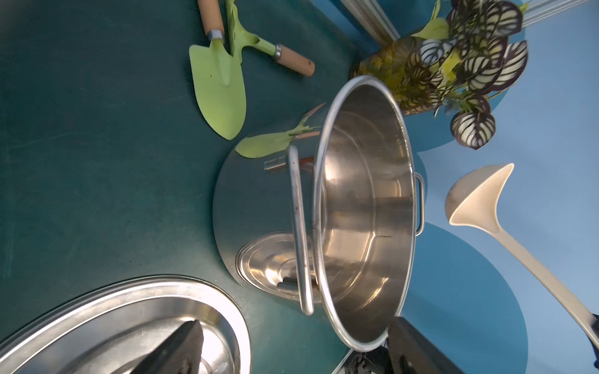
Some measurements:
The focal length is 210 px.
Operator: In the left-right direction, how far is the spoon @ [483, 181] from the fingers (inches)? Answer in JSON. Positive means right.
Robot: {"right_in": 9.0}
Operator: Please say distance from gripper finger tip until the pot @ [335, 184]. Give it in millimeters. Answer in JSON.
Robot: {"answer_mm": 278}
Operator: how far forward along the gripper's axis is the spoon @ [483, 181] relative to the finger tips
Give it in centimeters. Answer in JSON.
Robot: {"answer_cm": 17.1}
